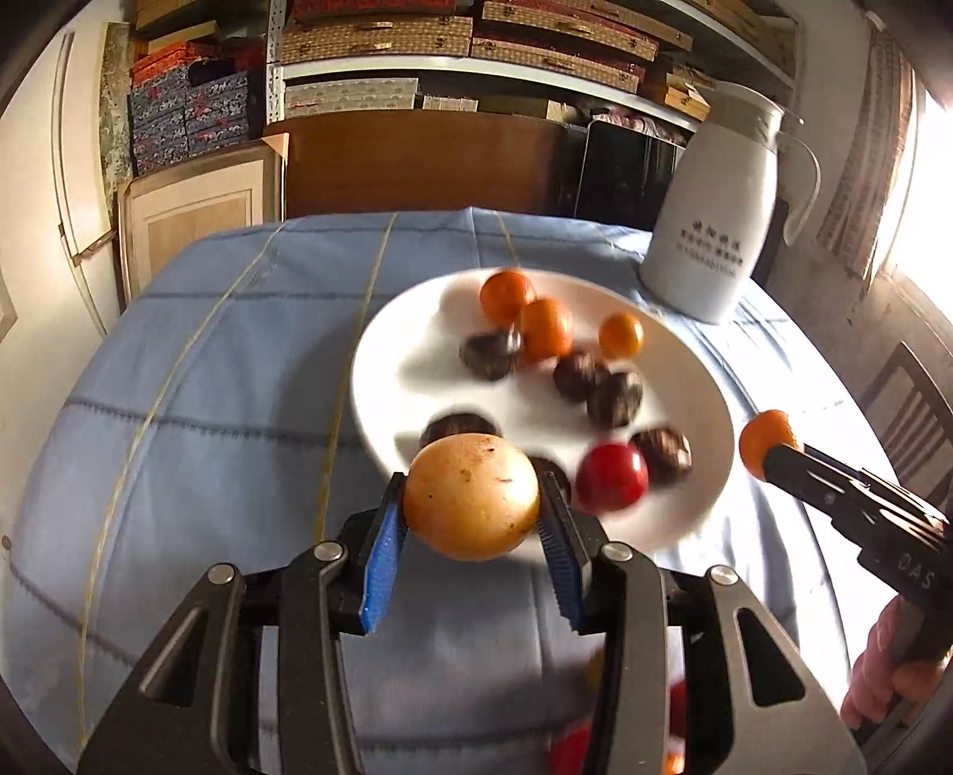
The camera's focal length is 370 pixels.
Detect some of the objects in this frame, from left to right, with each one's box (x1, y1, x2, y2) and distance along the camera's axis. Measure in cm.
white plate: [351, 270, 734, 552], 24.3 cm
dark brown chestnut: [420, 413, 502, 449], 18.9 cm
dark brown chestnut: [459, 330, 522, 381], 22.9 cm
dark brown chestnut: [553, 351, 610, 404], 23.6 cm
red tomato: [575, 442, 648, 515], 16.3 cm
dark brown chestnut: [587, 371, 643, 430], 20.7 cm
dark brown chestnut: [630, 426, 692, 486], 18.8 cm

